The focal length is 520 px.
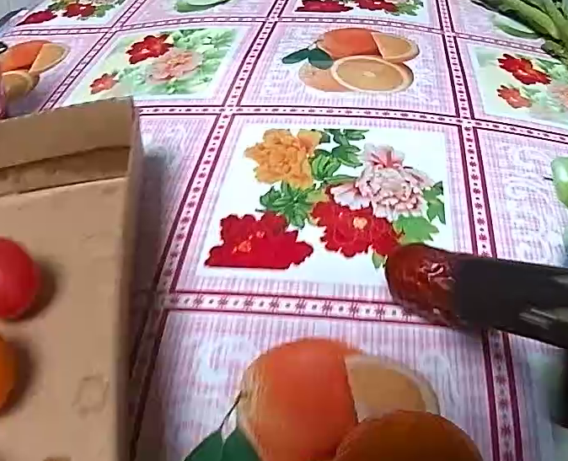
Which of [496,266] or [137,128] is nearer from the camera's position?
[496,266]

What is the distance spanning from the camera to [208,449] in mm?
149

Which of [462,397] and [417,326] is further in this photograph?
[417,326]

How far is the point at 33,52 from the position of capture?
35.7 centimetres

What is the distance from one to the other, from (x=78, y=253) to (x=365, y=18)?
25.8 cm

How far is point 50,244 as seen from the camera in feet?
0.683

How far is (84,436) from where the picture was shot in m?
0.150

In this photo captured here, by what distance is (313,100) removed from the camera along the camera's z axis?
0.275 metres

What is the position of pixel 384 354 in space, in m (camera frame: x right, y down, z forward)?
(0.033, 0.041, 0.168)

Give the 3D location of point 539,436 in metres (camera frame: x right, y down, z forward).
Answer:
(0.082, 0.065, 0.143)

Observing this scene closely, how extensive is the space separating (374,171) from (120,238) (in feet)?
0.387

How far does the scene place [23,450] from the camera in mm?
147

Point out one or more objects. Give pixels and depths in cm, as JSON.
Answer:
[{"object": "tablecloth", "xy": [348, 7], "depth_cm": 37.0}]

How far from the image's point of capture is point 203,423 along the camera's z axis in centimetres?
15.6

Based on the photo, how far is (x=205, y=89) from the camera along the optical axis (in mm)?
290

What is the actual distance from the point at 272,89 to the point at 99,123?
104 mm

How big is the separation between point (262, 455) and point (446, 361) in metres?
0.069

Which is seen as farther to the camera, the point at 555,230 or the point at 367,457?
the point at 555,230
